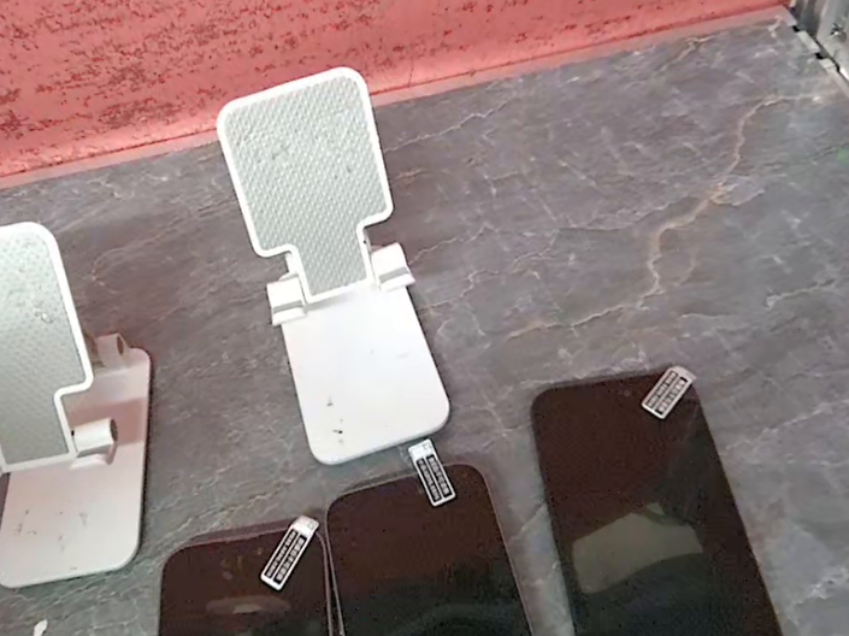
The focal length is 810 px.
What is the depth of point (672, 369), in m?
0.375
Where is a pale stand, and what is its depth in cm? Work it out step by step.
Position in the image: (58, 396)
Edges: (1, 228), (84, 573)
Size in pixels = sqrt((84 - 1)**2 + (573 - 228)**2) = 355 px
True size ~ 14.5 cm
Distance = focal length * true size / size in pixels = 810 * 14.5 / 355 = 33.1 cm
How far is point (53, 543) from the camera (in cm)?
36.3
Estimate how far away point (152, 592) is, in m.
0.351
